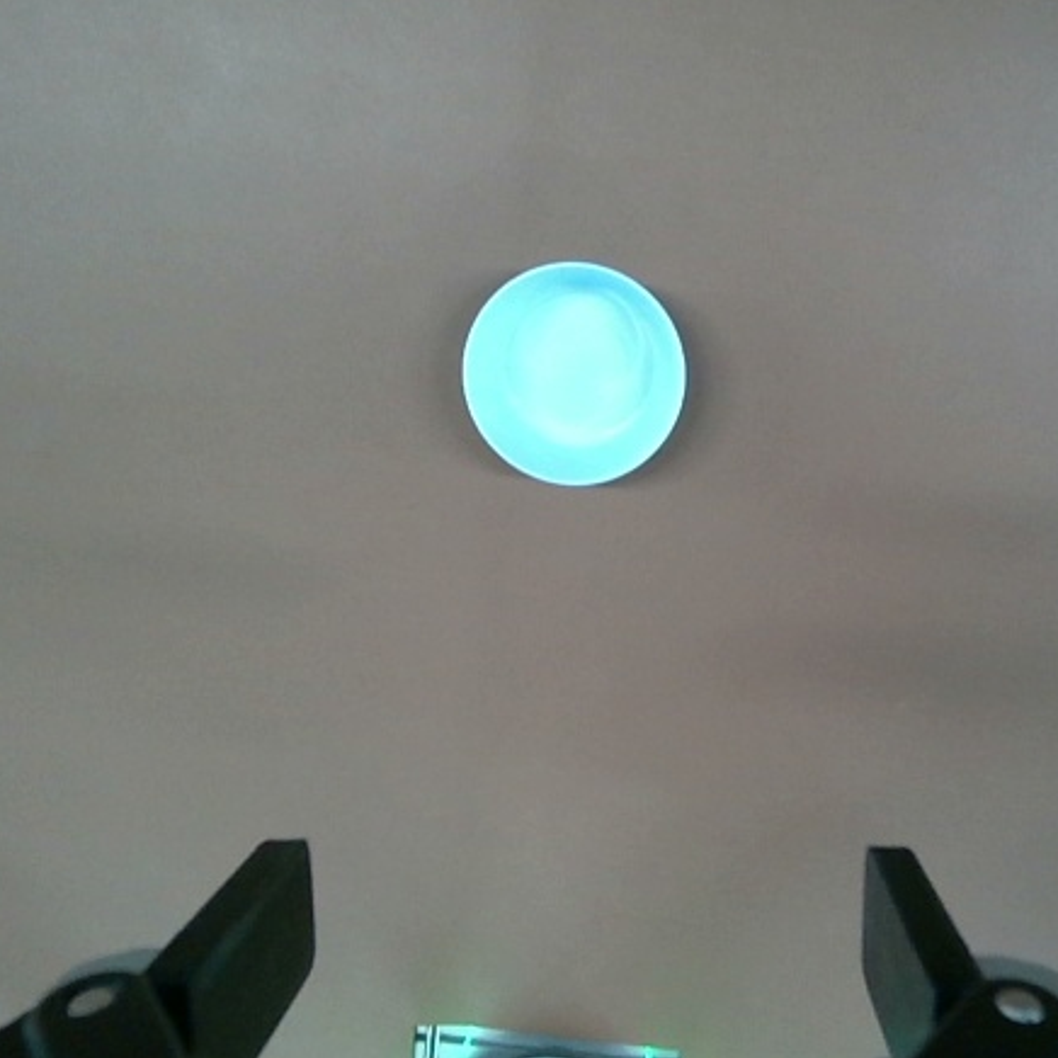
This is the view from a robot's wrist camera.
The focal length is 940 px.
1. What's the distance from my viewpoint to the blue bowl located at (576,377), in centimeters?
It's 54.5 cm away.
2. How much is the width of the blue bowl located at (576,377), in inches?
Just about 4.8 in.
